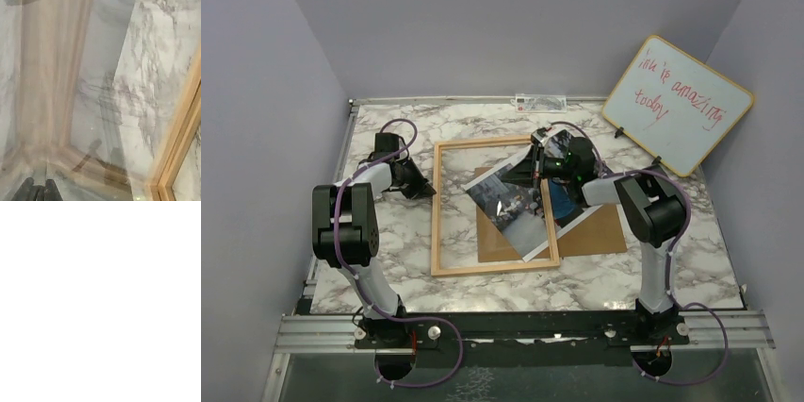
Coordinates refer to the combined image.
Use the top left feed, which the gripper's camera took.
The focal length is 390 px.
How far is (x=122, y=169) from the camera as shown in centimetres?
57.3

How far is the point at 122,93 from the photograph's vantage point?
0.584 m

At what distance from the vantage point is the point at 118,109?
22.69 inches

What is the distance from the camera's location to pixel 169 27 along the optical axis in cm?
46.2

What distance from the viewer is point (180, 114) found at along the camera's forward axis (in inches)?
14.58

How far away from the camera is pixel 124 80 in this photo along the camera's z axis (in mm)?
584

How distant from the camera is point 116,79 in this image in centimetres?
57.7

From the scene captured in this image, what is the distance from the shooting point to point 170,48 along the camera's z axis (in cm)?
45.7
